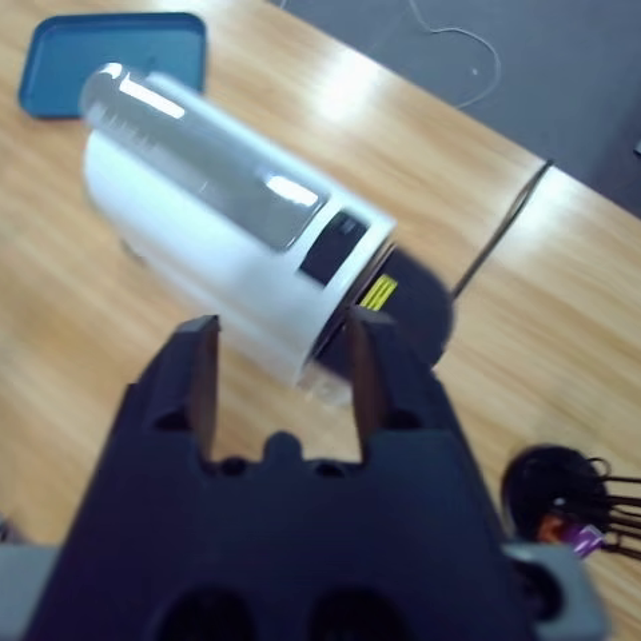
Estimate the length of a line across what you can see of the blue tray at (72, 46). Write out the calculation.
True span: about 23.6 cm
Edges: (25, 66), (203, 63)
Span in the image = sqrt((203 - 25)^2 + (66 - 63)^2) = 178 px
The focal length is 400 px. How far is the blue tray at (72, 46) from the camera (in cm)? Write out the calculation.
Distance = focal length * true span / span in the image = 400 * 23.6 / 178 = 53.0 cm
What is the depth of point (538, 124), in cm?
143.0
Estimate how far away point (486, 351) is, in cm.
43.6
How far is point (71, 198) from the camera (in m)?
0.476
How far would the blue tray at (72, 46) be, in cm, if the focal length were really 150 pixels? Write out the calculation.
Distance = focal length * true span / span in the image = 150 * 23.6 / 178 = 19.9 cm
